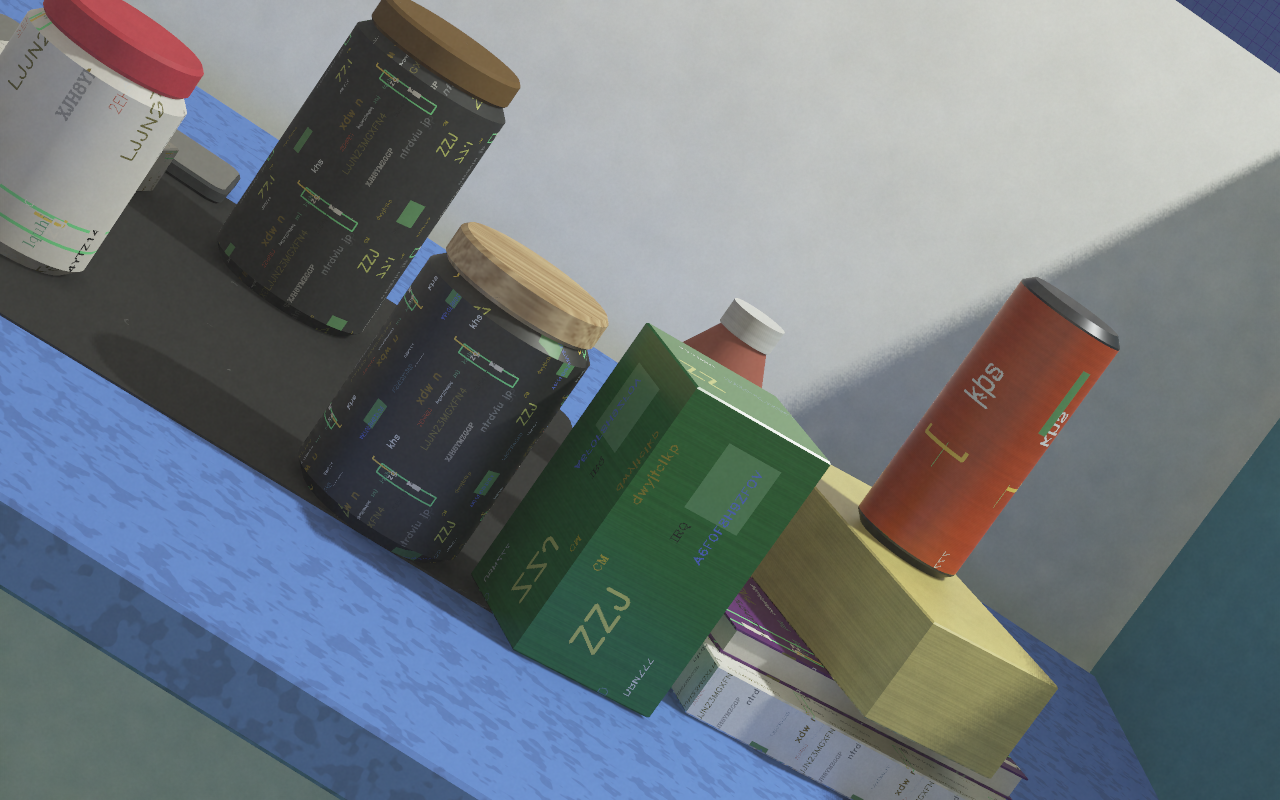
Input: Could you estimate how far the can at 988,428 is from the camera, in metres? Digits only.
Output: 1.45
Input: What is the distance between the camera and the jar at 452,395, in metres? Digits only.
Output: 1.31
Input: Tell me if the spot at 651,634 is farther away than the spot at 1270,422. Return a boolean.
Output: false
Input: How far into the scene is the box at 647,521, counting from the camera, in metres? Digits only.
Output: 1.31
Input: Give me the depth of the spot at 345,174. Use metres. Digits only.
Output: 1.55
